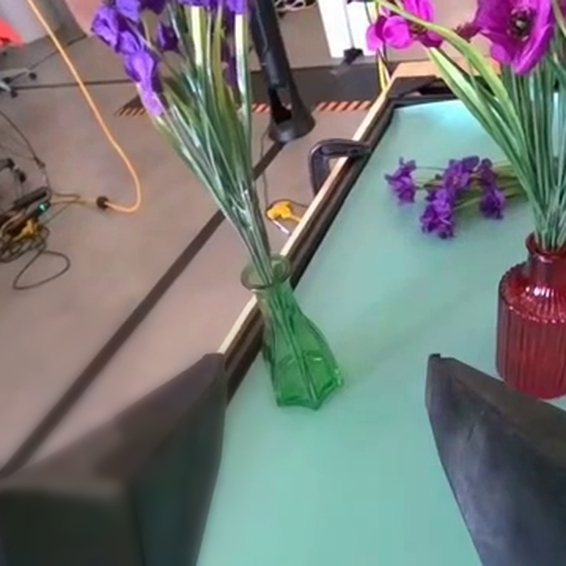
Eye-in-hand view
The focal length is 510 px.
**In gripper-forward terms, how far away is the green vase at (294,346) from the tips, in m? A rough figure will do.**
0.25 metres

